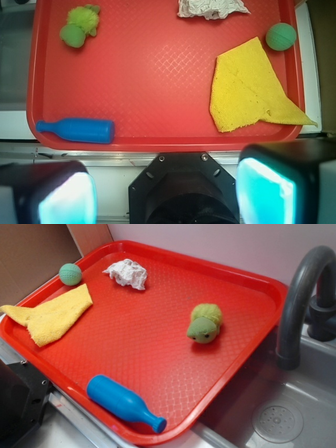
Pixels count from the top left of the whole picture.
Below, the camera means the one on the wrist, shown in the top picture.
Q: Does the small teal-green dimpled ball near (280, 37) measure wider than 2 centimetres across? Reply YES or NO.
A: YES
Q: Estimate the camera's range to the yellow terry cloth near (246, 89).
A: ~29 centimetres
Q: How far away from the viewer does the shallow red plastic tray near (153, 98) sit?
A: ~29 centimetres
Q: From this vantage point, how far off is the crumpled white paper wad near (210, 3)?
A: ~29 centimetres
